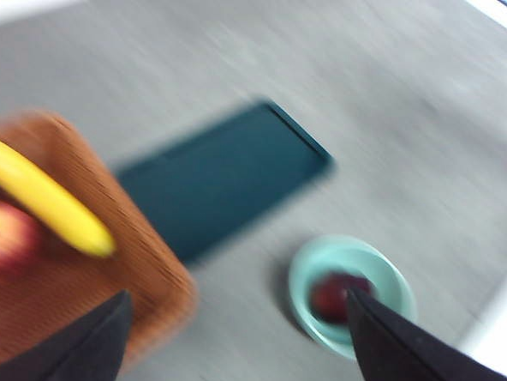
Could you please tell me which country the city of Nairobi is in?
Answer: Kenya
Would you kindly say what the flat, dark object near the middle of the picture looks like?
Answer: It looks like a dark teal rectangular tray or board.
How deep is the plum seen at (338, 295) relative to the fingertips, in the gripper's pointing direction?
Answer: ~22.3 cm.
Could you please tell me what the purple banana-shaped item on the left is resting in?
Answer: The banana-shaped item is actually yellow, and it is resting in an orange-brown container.
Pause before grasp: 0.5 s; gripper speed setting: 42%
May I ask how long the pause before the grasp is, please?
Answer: 0.5 seconds
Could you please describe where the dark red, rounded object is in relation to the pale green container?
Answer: The dark red, rounded object is inside the pale green container.
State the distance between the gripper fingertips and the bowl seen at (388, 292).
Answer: ~33.6 cm.
